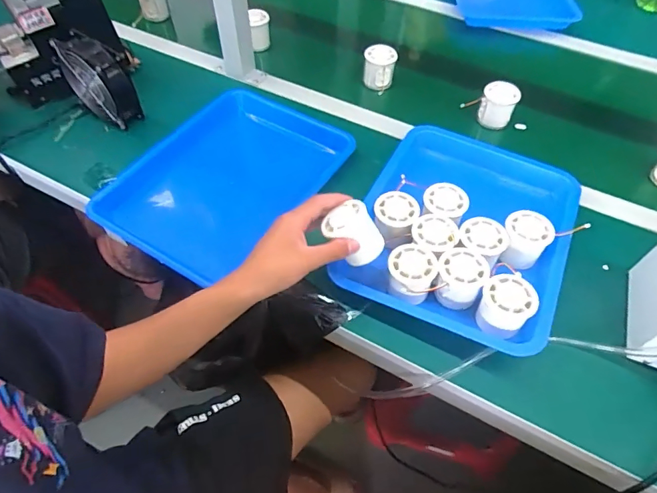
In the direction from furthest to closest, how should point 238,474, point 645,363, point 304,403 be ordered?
point 304,403, point 238,474, point 645,363

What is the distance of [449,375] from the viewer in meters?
0.500

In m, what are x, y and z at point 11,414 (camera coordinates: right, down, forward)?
(-0.225, 0.119, 0.314)

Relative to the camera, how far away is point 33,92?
0.733 m

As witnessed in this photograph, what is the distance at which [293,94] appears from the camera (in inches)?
31.80

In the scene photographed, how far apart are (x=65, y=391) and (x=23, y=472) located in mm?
96

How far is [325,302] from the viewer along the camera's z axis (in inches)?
21.86

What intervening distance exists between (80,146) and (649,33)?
4.177ft

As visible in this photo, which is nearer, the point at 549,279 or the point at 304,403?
the point at 549,279

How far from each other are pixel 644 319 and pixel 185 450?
1.948 ft

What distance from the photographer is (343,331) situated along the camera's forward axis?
1.767 feet

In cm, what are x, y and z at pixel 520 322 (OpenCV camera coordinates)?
(21.1, 8.3, 48.6)

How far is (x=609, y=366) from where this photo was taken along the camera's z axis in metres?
0.515

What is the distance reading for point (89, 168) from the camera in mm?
698

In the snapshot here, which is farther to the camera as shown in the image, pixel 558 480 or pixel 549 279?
pixel 558 480

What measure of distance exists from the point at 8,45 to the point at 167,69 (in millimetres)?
250

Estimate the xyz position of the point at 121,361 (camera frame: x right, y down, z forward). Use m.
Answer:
(-0.217, 0.121, 0.465)

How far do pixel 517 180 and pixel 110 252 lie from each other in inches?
34.03

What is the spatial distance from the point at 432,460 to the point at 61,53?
1135 mm

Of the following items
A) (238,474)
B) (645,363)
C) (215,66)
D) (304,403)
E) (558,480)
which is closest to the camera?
(645,363)

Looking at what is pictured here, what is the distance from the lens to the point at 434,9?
1.017 metres

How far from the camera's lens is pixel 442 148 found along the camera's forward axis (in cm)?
69.6

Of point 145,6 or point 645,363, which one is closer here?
point 645,363
